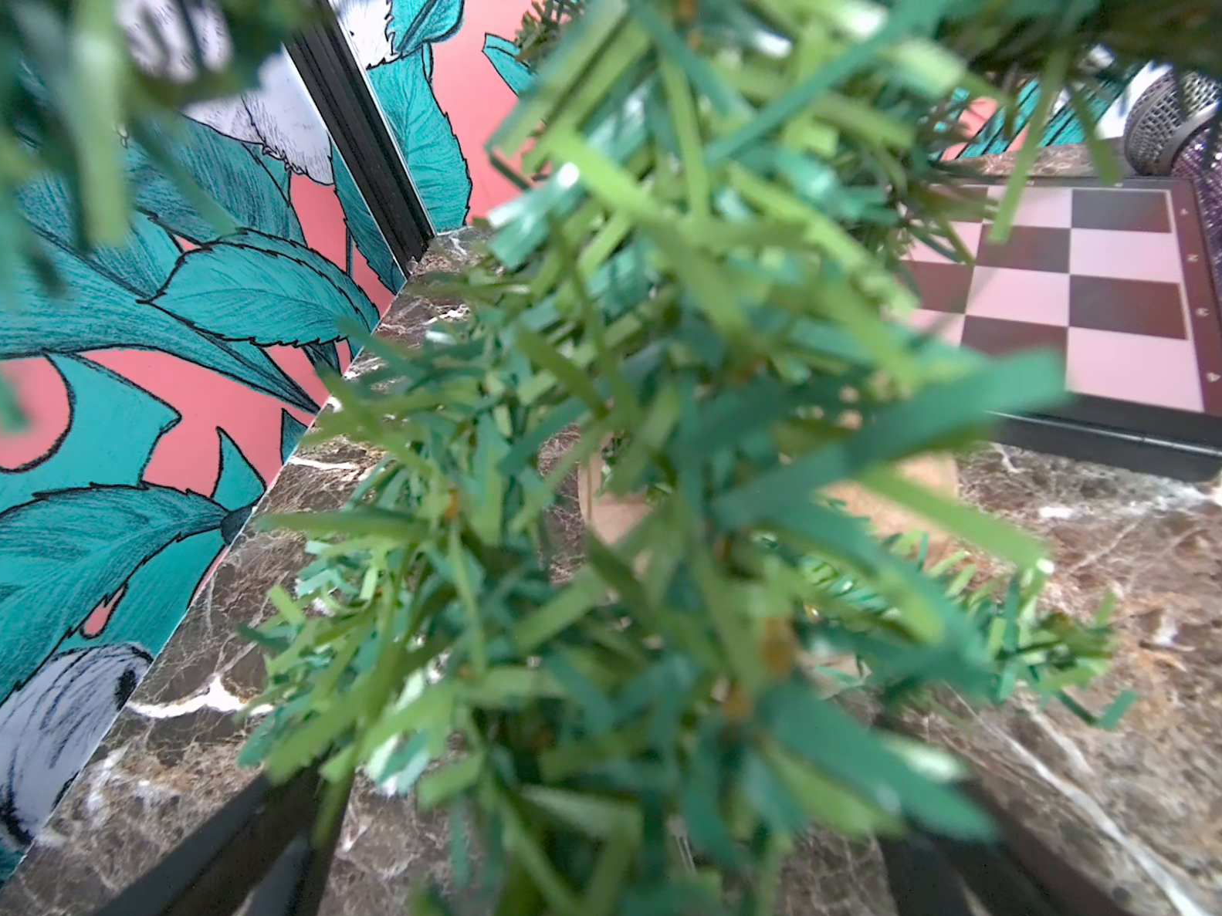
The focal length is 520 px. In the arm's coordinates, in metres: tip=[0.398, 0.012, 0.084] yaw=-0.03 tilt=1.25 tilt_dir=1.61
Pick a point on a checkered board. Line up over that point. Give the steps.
Checkered board: at (1098, 287)
Where the gripper would land: (655, 829)
Gap right in the picture ≈ 0.184 m
Gap up in the picture ≈ 0.149 m
Picture right, in the arm's axes = (cos(yaw), sin(yaw)) = (cos(-0.03), sin(-0.03)) = (1.000, -0.030)
Picture up, in the arm's axes = (-sin(yaw), cos(yaw)) = (0.030, 1.000)
Move = gap right × picture right + gap up × picture up = 0.184 × (1.000, -0.030) + 0.149 × (0.030, 1.000) = (0.188, 0.143) m
Goal = tip + move = (0.398, 0.012) + (0.188, 0.143) = (0.586, 0.155) m
Distance to move = √(0.188² + 0.143²) = 0.236 m
Already lined up (within 0.02 m)? 0.236 ≥ 0.02, so no
